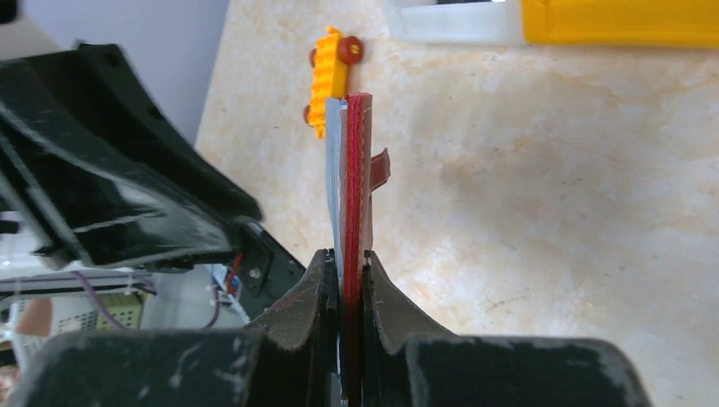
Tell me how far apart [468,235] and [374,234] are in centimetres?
10.0

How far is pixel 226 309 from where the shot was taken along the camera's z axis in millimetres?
550

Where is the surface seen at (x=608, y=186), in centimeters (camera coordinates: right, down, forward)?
(15.6, -1.2, 22.8)

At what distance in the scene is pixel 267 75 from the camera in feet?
1.74

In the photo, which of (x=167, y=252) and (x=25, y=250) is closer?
(x=167, y=252)

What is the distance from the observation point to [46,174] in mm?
166

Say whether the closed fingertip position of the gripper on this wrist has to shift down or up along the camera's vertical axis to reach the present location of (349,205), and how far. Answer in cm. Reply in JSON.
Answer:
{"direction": "up", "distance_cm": 2.1}

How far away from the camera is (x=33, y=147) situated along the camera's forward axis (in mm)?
161

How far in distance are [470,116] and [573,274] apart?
0.14 m

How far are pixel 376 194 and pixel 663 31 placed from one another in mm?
238

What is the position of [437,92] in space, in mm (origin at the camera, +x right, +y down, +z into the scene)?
(69, -100, 322)

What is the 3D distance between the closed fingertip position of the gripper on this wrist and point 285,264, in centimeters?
32.8

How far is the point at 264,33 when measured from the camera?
21.39 inches

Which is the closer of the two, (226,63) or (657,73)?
(657,73)

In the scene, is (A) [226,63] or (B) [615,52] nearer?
(B) [615,52]

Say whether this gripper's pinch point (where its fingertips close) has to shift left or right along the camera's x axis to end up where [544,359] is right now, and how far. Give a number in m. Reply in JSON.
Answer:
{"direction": "right", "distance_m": 0.020}

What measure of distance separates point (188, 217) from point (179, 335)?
0.15m

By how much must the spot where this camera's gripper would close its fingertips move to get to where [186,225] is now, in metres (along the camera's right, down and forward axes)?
(-0.076, -0.012, 0.021)

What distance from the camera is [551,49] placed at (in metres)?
0.26

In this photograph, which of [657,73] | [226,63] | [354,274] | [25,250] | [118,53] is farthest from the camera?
[226,63]

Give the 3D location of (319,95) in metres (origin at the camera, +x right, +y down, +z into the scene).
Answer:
(-0.043, -0.118, 0.391)

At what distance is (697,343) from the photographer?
19.5cm

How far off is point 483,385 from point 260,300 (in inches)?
19.29

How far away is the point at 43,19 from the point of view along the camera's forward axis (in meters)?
0.54

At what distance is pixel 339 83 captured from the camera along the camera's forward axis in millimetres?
388

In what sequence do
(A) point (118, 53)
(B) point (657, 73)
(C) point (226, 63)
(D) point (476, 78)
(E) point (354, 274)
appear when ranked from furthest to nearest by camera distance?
(C) point (226, 63)
(D) point (476, 78)
(B) point (657, 73)
(A) point (118, 53)
(E) point (354, 274)

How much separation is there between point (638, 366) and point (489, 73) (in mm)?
222
